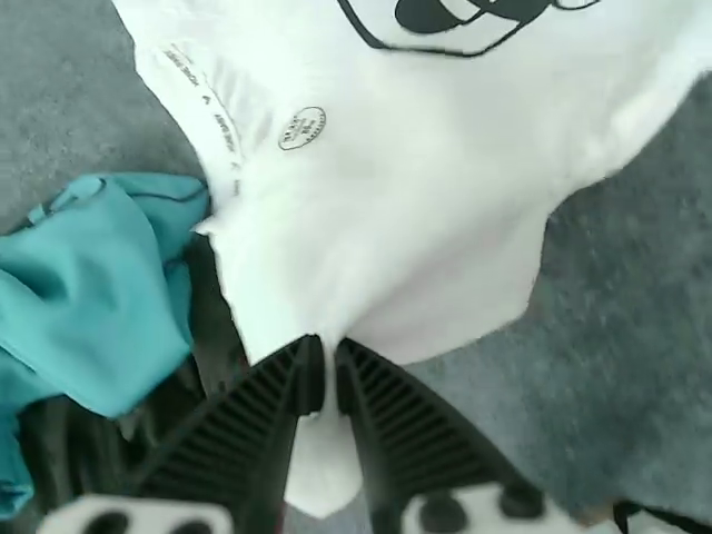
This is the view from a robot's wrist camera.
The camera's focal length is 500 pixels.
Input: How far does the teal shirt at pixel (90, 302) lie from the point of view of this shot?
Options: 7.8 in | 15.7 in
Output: 7.8 in
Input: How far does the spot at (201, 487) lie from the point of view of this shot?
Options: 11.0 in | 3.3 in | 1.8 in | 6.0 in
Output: 3.3 in
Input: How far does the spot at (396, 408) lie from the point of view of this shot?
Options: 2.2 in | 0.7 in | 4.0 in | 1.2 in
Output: 4.0 in
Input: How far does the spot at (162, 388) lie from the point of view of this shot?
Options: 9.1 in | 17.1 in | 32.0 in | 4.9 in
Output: 9.1 in
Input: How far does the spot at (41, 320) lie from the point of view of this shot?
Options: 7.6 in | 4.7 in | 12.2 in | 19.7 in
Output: 7.6 in
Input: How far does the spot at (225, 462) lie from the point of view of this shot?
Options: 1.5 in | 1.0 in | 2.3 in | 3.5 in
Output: 3.5 in
